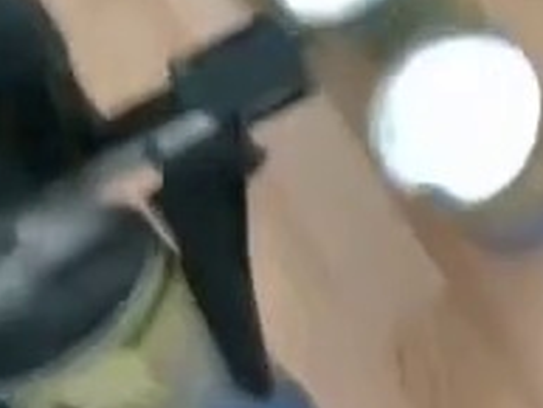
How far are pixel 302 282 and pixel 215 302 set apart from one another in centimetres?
20.1

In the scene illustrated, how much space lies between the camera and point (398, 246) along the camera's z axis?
1.456 feet

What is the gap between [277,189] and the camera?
48.5 centimetres

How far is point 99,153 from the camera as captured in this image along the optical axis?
0.263 m

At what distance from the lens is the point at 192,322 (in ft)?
0.862

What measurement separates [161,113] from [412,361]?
0.215 metres

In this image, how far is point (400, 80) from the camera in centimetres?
35.7

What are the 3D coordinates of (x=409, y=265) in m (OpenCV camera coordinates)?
(0.067, 0.030, 0.438)

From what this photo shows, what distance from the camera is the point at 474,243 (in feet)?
1.383

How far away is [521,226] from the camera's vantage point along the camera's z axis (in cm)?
37.8

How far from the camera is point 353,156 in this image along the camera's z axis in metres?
0.468

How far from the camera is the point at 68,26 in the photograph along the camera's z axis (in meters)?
0.588

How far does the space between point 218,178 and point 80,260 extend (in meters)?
0.042

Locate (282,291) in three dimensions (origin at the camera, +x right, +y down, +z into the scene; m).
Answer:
(0.007, 0.045, 0.467)

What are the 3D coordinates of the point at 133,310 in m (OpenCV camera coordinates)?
(-0.035, 0.029, 0.248)
